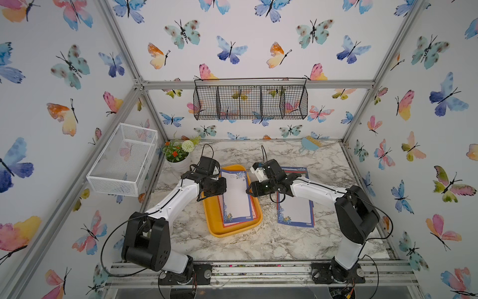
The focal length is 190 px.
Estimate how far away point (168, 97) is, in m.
1.026
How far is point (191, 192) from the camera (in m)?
0.572
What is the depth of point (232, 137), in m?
1.265
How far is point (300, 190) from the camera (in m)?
0.616
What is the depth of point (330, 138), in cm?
126.8
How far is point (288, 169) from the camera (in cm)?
109.9
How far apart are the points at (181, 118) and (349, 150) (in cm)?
109.8
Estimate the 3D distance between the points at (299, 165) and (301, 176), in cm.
45.6
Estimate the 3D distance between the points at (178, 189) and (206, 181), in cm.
10.6
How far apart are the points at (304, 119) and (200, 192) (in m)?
0.641
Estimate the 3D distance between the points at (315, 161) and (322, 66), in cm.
51.6
